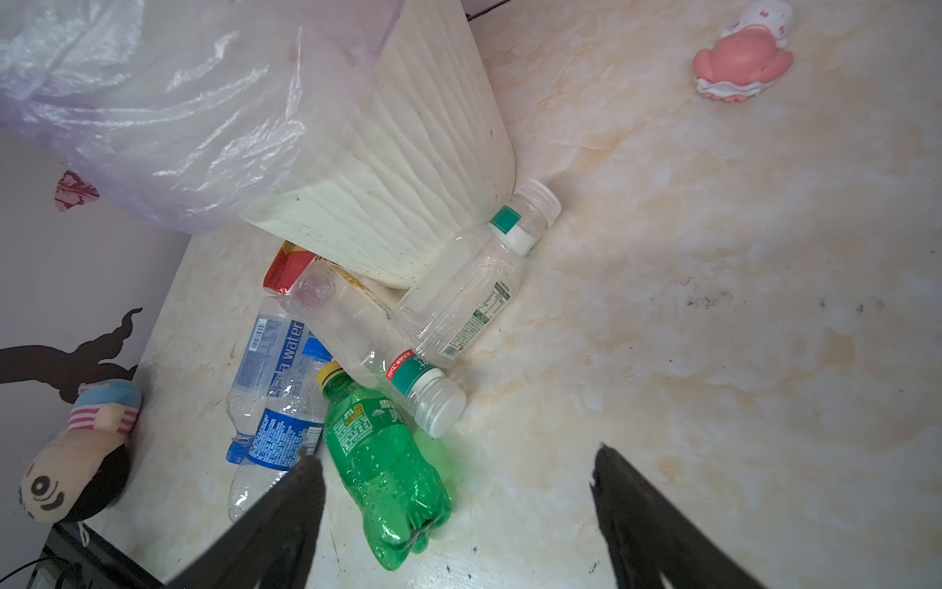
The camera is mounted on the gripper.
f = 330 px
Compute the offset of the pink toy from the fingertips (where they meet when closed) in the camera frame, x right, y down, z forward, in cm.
(20.8, -20.1, 15.4)
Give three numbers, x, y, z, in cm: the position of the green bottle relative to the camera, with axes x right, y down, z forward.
(-4.7, 13.5, 23.7)
